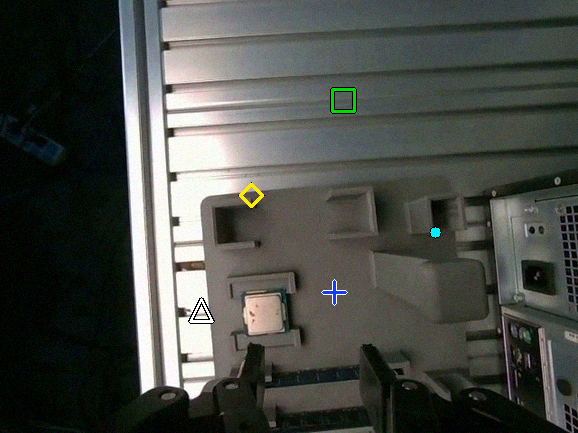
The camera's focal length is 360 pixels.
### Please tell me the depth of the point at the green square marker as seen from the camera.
32.3 centimeters

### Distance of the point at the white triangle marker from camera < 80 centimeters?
yes

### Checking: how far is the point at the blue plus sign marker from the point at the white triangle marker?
11.8 centimeters

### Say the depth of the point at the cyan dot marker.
31.2 centimeters

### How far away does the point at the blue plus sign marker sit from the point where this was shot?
30.9 centimeters

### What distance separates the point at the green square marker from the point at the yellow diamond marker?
12.0 centimeters

